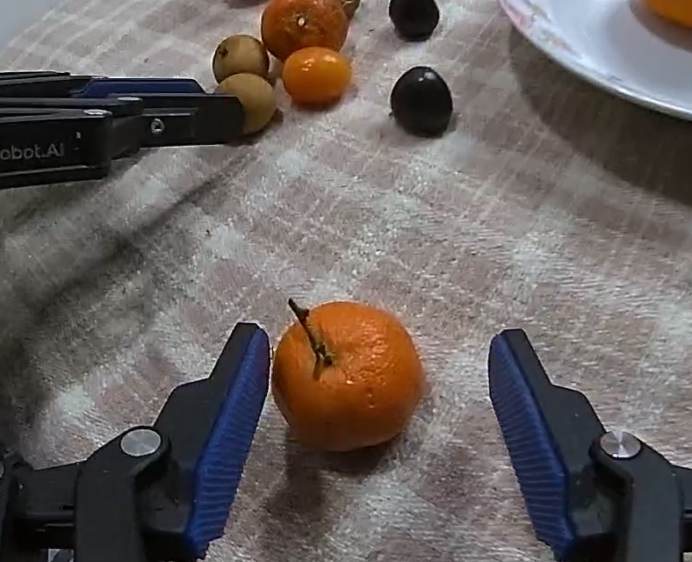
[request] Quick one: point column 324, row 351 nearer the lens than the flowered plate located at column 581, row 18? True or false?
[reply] True.
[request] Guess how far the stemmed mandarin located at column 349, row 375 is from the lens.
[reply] 12.1 cm.
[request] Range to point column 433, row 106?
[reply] 19.0 cm.
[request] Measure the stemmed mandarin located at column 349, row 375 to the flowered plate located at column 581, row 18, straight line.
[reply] 19.0 cm.
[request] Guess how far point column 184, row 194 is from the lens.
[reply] 21.0 cm.
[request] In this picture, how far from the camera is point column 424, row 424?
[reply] 14.1 cm.
